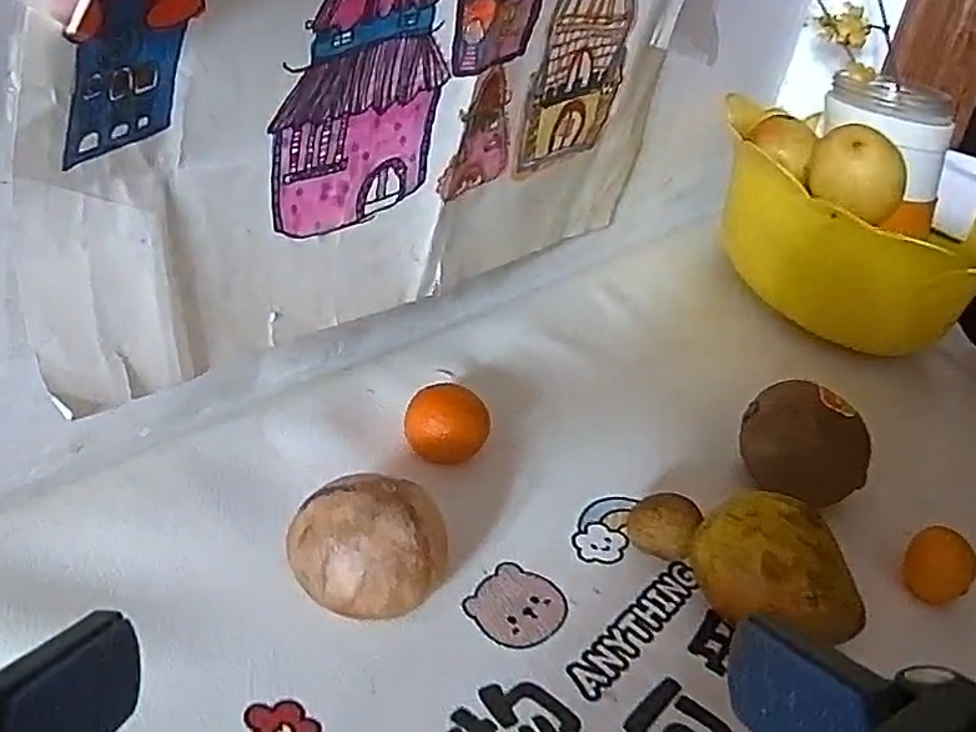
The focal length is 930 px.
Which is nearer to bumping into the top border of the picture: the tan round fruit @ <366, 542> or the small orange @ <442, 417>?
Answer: the small orange
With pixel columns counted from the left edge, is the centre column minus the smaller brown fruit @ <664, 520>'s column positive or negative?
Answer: negative
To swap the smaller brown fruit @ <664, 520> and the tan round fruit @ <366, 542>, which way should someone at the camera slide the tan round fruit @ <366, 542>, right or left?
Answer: right
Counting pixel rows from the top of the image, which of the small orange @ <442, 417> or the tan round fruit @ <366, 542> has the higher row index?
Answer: the tan round fruit
